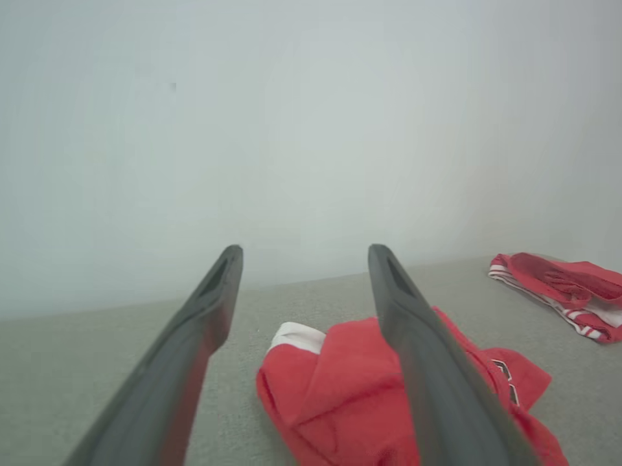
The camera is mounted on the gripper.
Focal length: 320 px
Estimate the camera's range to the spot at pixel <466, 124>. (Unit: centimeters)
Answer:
61 centimeters
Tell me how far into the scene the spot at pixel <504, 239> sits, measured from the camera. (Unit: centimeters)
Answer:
77 centimeters
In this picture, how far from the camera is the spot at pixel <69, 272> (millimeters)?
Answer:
444 millimeters
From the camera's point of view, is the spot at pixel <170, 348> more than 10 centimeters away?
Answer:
no
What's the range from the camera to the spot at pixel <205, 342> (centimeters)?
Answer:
8 centimeters
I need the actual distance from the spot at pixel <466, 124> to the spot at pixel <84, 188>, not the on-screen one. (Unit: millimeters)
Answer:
654 millimeters
